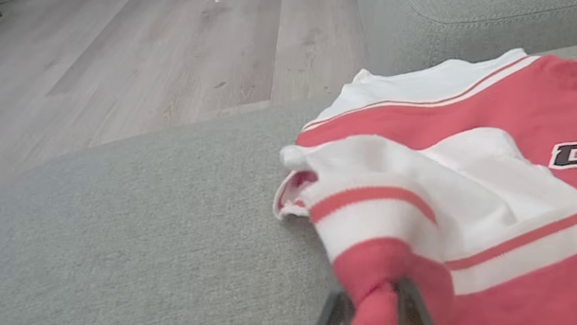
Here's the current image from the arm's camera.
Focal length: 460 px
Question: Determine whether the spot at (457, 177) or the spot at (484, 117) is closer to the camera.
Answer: The spot at (457, 177).

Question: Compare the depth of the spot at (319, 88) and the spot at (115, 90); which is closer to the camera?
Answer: The spot at (319, 88).

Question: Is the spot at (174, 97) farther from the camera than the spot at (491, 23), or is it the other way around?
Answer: The spot at (174, 97).

